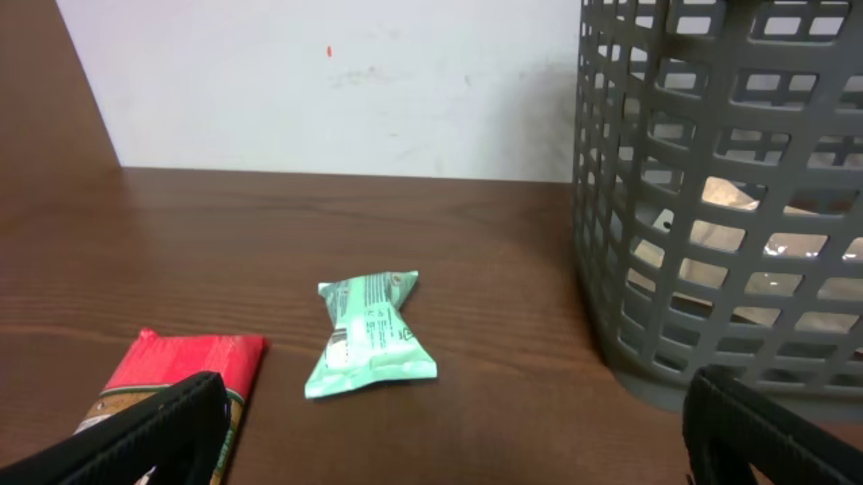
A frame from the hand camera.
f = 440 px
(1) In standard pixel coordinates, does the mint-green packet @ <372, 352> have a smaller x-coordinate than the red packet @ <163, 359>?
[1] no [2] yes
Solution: [1] no
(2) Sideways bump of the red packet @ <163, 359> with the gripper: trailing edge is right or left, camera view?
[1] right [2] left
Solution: [1] right
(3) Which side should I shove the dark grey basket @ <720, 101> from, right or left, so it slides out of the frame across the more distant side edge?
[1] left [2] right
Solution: [2] right
